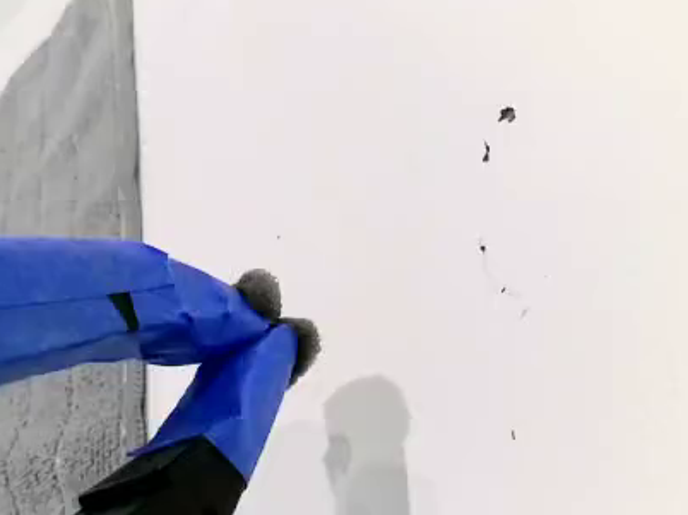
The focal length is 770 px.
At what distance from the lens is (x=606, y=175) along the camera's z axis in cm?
13.4

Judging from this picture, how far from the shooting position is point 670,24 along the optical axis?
13.5 centimetres

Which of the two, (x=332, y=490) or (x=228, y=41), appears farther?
(x=228, y=41)

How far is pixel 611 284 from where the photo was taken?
0.418ft

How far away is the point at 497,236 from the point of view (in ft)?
0.48

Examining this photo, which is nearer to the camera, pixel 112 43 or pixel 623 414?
pixel 623 414

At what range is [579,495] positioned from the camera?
121 mm

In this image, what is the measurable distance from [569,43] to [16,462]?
19.8 cm

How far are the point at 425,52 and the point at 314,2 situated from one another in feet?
0.16

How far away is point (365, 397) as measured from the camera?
0.16 m

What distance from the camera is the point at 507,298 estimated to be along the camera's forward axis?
0.460 feet

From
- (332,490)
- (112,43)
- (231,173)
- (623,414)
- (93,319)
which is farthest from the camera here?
(112,43)

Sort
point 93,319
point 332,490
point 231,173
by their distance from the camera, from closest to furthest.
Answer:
point 93,319 → point 332,490 → point 231,173

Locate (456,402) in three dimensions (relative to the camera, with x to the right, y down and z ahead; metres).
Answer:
(0.020, 0.027, 0.141)

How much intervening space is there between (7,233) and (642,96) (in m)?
0.25

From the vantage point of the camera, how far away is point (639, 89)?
135 mm

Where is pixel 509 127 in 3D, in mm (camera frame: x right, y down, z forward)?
(32, -26, 152)

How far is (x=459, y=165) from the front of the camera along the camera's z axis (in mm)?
158

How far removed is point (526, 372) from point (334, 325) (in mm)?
48

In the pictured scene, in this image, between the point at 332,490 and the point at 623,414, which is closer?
the point at 623,414

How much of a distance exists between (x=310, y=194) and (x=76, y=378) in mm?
99

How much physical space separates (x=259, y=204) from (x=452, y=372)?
0.256 ft

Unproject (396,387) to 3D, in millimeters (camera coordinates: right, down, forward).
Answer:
(10, 26, 152)
